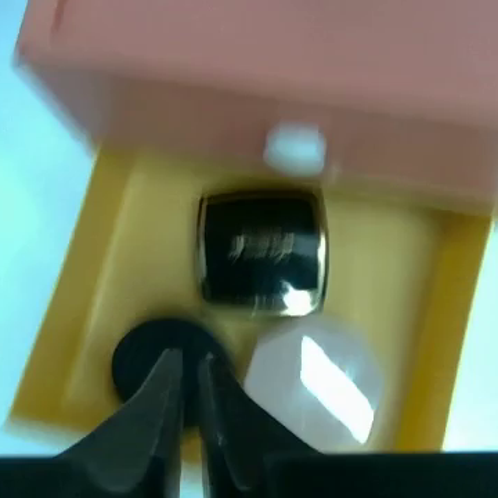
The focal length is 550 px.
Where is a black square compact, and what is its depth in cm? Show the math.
Position in the image: (263, 252)
Edge pixels: (198, 252), (327, 252)
Size in pixels = 327 - 198 = 129 px
Physical size ≈ 6.3 cm
Distance = focal length × physical size / size in pixels = 550 × 6.3 / 129 = 26.9 cm
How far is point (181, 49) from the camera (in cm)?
16.2
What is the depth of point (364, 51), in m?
0.155
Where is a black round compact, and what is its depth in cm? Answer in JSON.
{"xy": [133, 356], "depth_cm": 26.6}
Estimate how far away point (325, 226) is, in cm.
27.0
